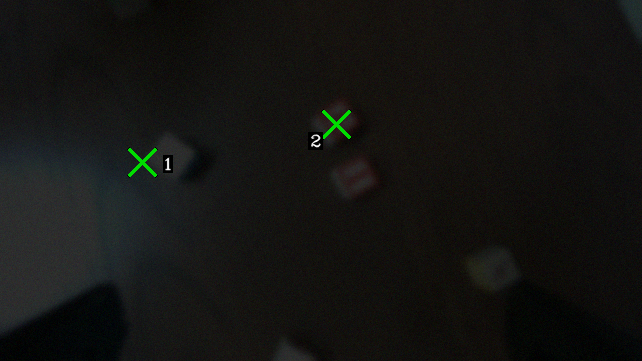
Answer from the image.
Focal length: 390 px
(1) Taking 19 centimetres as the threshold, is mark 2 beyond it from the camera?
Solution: Yes
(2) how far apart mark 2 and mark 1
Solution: 18.1 centimetres
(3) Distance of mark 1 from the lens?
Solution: 35.4 centimetres
